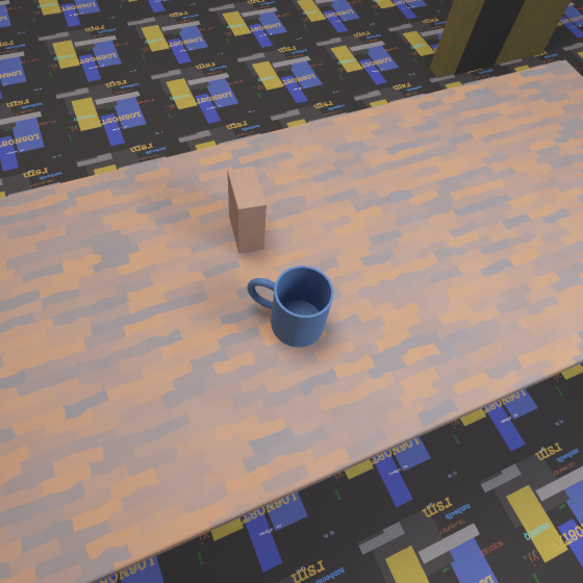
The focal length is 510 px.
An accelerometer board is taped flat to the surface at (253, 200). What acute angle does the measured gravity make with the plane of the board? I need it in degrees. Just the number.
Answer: 89
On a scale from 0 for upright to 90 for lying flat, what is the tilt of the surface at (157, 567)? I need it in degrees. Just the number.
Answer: 90
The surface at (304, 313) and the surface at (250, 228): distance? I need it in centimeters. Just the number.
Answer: 13
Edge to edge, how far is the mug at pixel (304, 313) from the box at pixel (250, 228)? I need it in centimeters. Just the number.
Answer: 8
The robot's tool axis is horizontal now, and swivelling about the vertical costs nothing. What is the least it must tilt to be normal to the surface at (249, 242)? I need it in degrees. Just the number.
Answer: 0
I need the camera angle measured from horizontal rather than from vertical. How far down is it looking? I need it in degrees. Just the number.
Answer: 60
